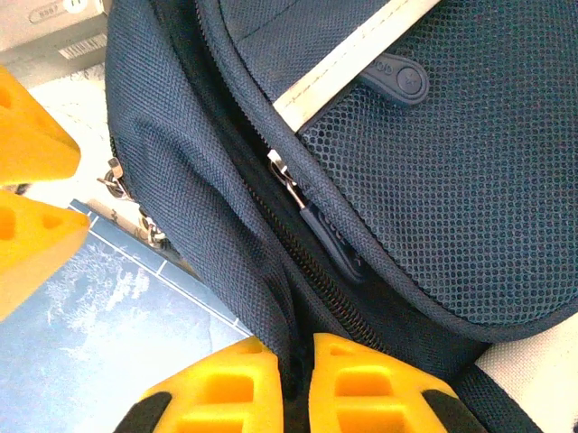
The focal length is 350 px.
Q1. If I'm looking through this camera, how far away is the surface at x=240, y=203 (inches)?
A1. 3.4 in

Q2. How far apart, point to point, are the surface at x=240, y=203 and the surface at x=215, y=387 (inches)?
A2. 1.6 in

Q3. How far does the camera sit from the surface at x=287, y=232 (inches)?
A3. 3.9 in

Q4. Depth of the surface at x=153, y=212 from the viewer (inches)?
A4. 3.5 in

Q5. Tell me which of the surface at x=31, y=202 and the surface at x=59, y=319 is more distant from the lens.
A5. The surface at x=59, y=319

Q6. Find the distance between the surface at x=476, y=74 and the camera. (in inches)
A6. 4.2 in

Q7. the depth at the surface at x=215, y=387 (inches)?
A7. 2.7 in

